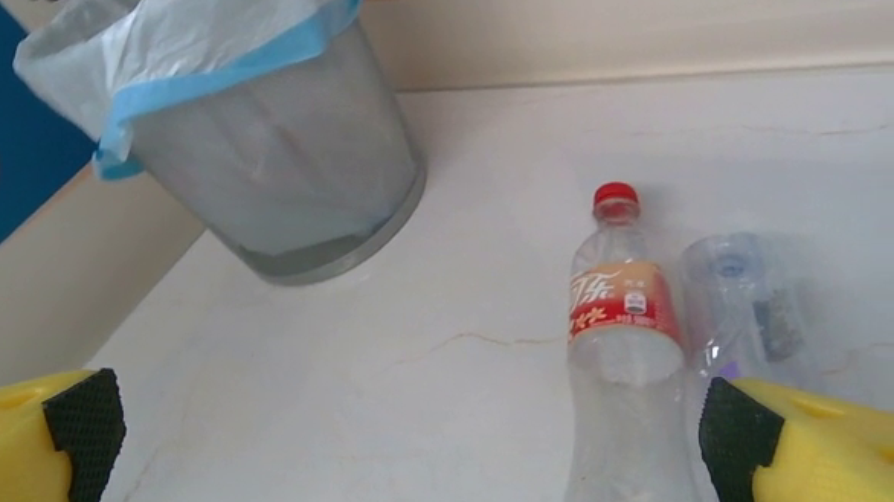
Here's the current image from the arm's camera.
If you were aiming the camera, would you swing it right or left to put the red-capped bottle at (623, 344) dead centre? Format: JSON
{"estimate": "right"}

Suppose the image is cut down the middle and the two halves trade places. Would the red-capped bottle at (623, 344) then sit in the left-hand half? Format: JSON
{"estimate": "yes"}

